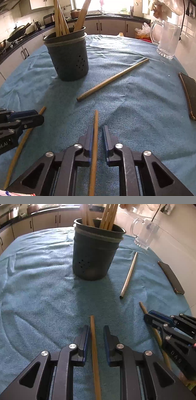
Behind the surface at (80, 226), at a greater camera distance, sits the holder near (94, 256), by four centimetres.
Behind the surface at (36, 342), at a greater camera distance, sits the surface at (163, 257), by thirty-three centimetres.
Behind the surface at (60, 343), at a greater camera distance, sits the surface at (97, 319), by three centimetres.
A straight line from the holder near (94, 256) to the surface at (97, 319) would be ten centimetres long.
The surface at (27, 311) is at a depth of twelve centimetres.
